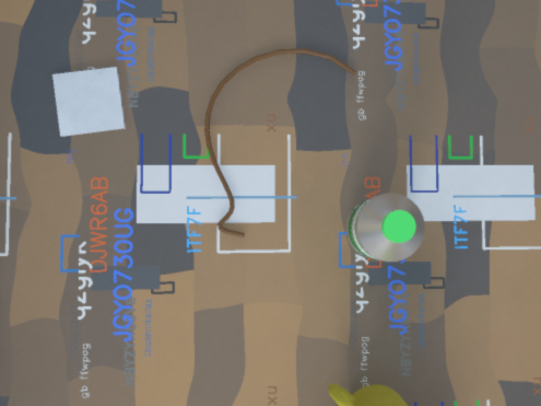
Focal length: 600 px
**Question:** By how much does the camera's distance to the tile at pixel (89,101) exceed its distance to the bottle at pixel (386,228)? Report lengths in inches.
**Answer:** 5.7 in

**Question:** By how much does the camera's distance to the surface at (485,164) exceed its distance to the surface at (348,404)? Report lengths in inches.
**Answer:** 3.5 in

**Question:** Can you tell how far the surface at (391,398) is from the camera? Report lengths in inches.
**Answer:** 24.0 in

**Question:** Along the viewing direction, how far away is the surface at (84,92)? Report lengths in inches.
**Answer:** 27.1 in

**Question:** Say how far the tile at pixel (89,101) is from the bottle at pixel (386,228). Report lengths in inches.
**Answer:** 14.3 in

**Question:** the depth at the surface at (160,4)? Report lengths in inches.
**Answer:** 27.4 in

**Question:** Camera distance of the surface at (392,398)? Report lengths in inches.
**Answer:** 24.0 in

